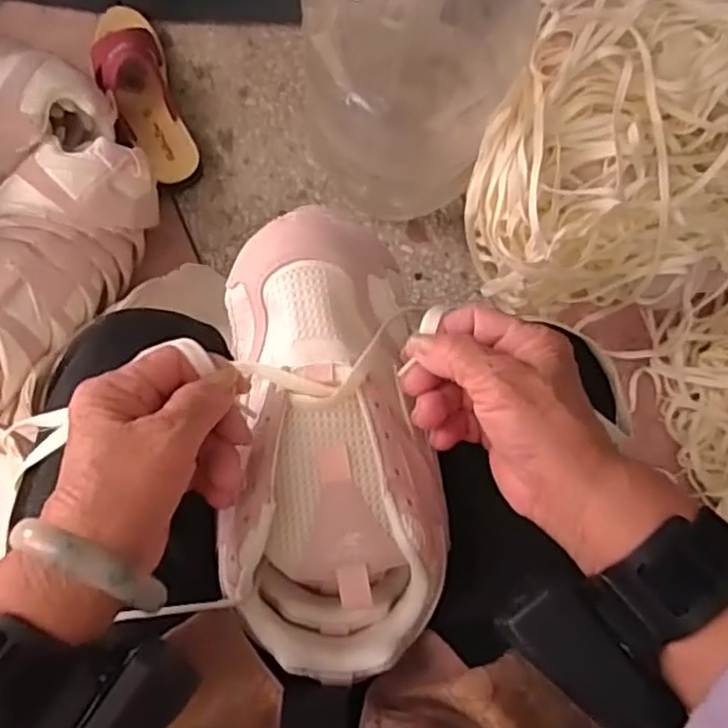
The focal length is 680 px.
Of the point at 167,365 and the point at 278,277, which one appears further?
the point at 278,277

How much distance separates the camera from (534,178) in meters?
0.596

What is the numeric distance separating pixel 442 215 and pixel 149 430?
23.98 inches

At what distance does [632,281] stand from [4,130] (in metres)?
0.653

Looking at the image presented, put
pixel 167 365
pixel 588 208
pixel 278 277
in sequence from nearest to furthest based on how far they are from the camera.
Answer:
pixel 167 365 → pixel 278 277 → pixel 588 208

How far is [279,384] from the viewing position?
1.144 feet

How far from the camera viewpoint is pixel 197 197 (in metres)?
0.814

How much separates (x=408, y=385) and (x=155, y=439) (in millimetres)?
127

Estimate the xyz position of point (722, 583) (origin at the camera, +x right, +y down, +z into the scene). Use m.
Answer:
(0.137, 0.084, 0.258)

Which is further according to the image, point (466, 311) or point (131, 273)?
point (131, 273)

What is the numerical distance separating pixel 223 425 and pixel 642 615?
20.1 cm

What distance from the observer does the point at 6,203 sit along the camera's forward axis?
68.1cm

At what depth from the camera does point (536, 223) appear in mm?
596

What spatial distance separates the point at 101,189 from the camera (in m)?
0.673

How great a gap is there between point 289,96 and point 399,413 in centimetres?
61.0

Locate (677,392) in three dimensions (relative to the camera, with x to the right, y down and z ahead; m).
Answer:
(0.364, 0.033, 0.784)

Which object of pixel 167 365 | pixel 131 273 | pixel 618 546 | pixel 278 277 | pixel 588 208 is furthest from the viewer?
pixel 131 273

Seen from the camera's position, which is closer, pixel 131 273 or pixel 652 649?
pixel 652 649

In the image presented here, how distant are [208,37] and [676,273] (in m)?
0.616

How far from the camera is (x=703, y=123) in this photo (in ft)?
2.097

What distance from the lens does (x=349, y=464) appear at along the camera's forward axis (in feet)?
1.129

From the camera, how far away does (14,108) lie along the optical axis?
2.241 feet

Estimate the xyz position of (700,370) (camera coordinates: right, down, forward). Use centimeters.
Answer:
(38.9, 0.7, 78.2)
